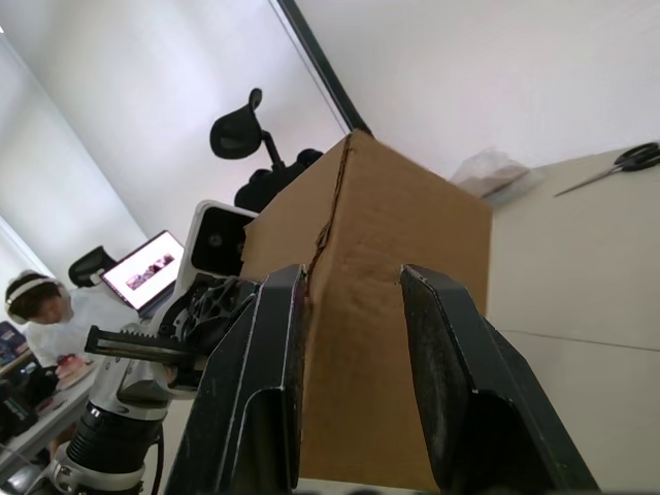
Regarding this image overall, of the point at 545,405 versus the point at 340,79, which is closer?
the point at 545,405

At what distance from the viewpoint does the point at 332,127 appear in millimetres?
1185

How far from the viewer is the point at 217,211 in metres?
0.244

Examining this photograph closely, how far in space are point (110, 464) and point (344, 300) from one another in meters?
0.276

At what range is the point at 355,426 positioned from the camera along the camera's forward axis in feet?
0.327

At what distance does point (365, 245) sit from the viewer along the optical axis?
4.45 inches

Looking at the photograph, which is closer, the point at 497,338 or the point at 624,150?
the point at 497,338

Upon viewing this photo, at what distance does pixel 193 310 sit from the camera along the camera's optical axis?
20.9 centimetres

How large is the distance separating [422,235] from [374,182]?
0.023 m

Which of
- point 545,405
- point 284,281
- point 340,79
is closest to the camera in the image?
point 545,405

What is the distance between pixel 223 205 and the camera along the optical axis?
0.247 metres

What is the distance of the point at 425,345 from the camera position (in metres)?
0.079

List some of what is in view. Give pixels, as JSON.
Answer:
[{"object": "person", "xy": [37, 309]}, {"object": "open laptop", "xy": [151, 277]}]

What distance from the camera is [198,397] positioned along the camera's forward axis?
61mm

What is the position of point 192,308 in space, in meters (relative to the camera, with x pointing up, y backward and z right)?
(-0.032, -0.211, -0.072)

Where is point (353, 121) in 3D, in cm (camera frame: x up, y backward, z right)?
(36.3, -117.2, 6.8)

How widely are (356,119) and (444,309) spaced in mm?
1173

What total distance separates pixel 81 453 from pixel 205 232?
0.608ft
